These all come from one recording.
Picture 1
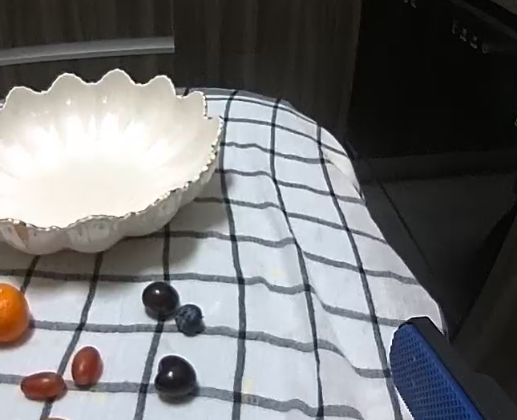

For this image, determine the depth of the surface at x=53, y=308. approximately 36.2 cm
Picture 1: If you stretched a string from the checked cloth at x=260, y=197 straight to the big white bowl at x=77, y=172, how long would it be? approximately 19.7 cm
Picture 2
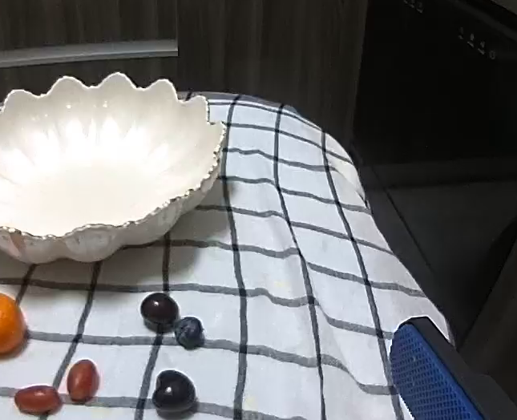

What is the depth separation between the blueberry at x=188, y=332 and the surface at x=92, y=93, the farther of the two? approximately 20.4 cm
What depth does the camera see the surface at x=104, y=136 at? approximately 53.7 cm
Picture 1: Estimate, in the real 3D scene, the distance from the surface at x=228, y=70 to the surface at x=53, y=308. approximately 80.9 cm
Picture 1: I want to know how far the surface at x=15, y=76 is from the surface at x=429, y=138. approximately 85.9 cm
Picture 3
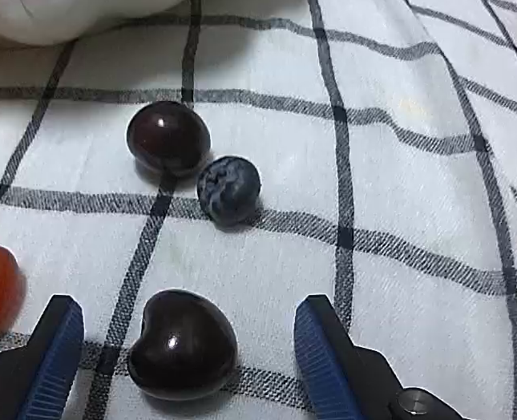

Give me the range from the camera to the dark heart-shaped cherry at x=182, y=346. approximately 11.3 cm
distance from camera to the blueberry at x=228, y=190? approximately 15.1 cm
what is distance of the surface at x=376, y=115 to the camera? approximately 18.8 cm
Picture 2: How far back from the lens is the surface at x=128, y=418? approximately 29.0 cm
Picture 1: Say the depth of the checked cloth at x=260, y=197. approximately 48.5 cm
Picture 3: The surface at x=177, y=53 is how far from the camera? approximately 20.8 cm
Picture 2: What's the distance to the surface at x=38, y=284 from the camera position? approximately 37.7 cm
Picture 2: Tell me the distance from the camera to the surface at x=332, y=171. approximately 51.3 cm
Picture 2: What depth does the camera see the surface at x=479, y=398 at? approximately 8.2 cm
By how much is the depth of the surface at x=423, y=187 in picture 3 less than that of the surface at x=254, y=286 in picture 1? 22.5 cm
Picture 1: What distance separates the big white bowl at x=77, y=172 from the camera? approximately 50.1 cm
